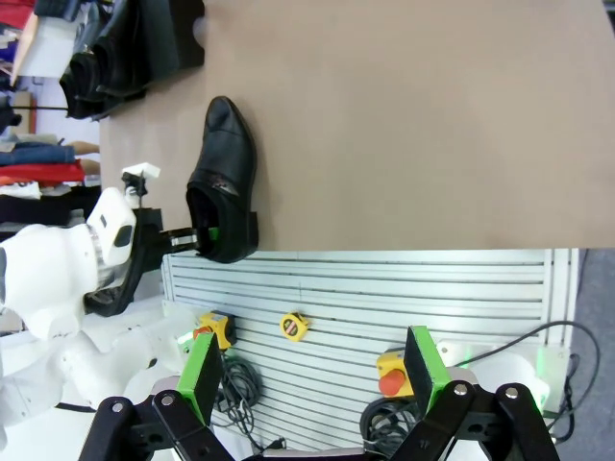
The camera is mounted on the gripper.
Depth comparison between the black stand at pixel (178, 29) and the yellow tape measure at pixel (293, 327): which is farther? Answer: the yellow tape measure
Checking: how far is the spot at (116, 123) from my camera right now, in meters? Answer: around 0.832 meters
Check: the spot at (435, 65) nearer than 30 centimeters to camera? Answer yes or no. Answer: no
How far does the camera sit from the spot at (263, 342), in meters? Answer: around 0.821 meters
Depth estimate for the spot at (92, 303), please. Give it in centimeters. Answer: around 40.1 centimeters
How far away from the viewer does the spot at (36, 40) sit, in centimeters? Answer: around 205.6 centimeters
